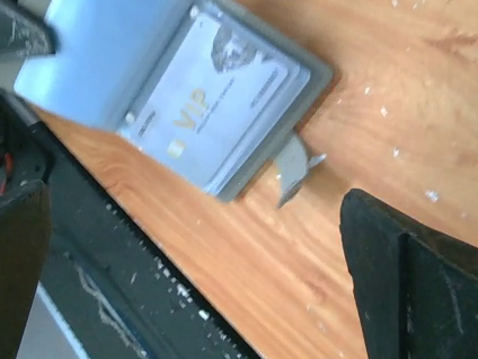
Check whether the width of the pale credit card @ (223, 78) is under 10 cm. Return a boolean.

true

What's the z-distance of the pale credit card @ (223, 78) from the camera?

24.7 cm

